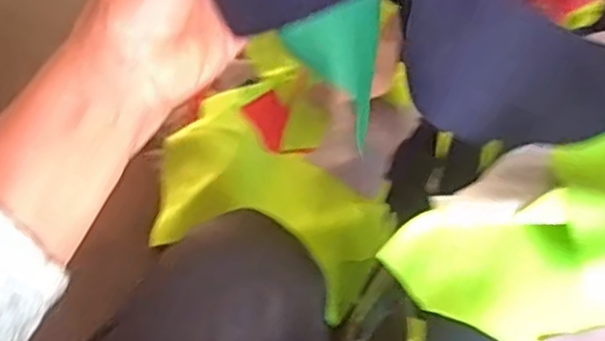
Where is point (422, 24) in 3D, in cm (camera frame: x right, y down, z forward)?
(7.3, -8.9, 42.9)

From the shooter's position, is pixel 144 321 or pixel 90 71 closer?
pixel 90 71

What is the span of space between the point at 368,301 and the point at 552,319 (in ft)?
1.431

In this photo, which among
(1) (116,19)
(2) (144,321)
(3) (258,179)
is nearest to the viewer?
(1) (116,19)

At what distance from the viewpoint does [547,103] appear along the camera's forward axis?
18.48 inches

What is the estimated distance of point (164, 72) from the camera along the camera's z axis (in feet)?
1.067

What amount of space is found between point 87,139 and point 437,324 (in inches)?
9.80

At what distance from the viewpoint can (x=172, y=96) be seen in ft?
1.095

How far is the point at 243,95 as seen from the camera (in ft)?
3.043

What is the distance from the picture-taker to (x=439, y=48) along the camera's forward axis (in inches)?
17.50

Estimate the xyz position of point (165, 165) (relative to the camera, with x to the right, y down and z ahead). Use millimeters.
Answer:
(-168, -6, 868)

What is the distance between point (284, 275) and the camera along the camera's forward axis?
469 millimetres

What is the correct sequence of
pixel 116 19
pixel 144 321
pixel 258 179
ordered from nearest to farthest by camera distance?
pixel 116 19, pixel 144 321, pixel 258 179

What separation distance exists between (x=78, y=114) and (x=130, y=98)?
0.024 m

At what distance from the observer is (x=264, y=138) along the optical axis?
909 mm

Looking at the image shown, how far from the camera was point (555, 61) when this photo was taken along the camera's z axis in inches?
18.26

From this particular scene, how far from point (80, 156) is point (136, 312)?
0.156 meters

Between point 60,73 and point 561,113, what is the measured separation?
0.321 metres

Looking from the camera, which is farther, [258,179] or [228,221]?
[258,179]

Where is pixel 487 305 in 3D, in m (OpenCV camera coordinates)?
(0.113, 0.083, 0.426)

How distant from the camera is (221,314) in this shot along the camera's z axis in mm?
450

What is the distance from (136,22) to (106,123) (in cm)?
4.9

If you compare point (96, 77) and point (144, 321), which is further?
point (144, 321)
